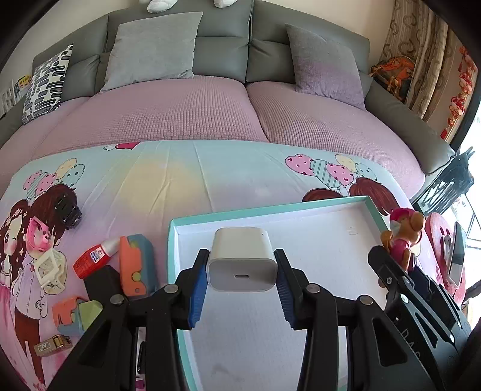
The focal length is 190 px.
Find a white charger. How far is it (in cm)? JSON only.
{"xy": [241, 263], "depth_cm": 10.2}
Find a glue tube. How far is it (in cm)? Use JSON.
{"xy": [97, 255], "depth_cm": 15.8}
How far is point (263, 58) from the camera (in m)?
0.632
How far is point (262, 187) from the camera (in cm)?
26.2
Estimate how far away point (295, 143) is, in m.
0.409
